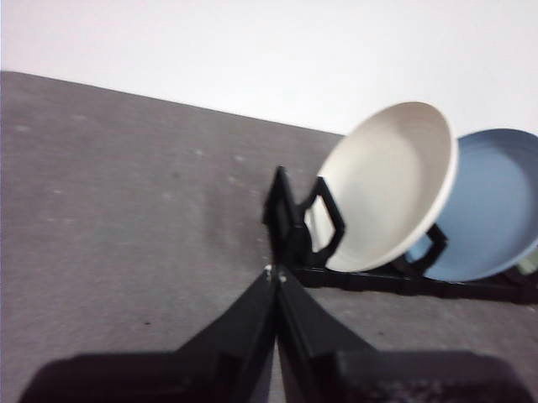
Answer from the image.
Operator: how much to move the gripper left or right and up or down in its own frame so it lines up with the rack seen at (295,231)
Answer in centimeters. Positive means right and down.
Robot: (1.9, 8.0)
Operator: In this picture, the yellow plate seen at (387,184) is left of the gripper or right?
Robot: right
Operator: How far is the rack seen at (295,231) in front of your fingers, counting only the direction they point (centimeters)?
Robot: 21.2
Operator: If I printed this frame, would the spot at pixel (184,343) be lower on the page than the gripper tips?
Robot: yes
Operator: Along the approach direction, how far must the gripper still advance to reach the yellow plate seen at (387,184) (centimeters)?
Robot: 29.3
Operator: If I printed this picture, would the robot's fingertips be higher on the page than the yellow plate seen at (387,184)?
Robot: no
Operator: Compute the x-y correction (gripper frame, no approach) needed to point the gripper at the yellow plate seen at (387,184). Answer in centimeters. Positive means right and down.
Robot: (12.6, 5.9)
